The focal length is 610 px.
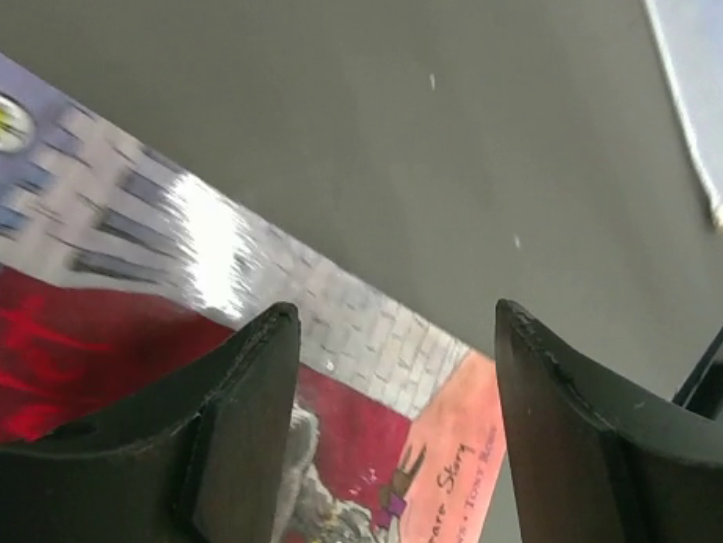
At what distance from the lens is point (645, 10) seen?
320 millimetres

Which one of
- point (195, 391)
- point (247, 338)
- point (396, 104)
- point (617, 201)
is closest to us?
point (195, 391)

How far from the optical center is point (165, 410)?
8.6cm

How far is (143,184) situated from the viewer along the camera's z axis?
152 mm

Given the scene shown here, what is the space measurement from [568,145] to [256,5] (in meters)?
0.155

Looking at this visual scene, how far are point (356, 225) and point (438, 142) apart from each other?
50mm

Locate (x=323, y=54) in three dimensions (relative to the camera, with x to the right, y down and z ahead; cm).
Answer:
(-1.2, -6.9, 19.2)

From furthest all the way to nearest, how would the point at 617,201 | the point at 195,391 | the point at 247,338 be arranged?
the point at 617,201, the point at 247,338, the point at 195,391

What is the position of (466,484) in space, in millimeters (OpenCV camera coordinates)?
(36, 72, 209)

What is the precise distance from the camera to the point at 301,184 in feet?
0.604

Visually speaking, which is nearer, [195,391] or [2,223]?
[195,391]

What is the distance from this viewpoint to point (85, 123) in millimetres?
144

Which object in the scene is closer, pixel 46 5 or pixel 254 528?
pixel 254 528

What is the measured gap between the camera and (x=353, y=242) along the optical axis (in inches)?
7.64

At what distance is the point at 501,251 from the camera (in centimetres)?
23.6

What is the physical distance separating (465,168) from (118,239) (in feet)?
0.423

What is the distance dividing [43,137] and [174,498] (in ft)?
0.329

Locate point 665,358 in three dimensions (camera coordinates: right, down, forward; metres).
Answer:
(0.156, 0.045, 0.308)

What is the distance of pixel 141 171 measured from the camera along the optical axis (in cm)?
15.2

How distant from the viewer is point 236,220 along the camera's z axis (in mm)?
165

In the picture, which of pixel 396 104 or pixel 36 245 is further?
pixel 396 104

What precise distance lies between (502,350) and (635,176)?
0.207 metres

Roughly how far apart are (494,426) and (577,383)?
0.131 m
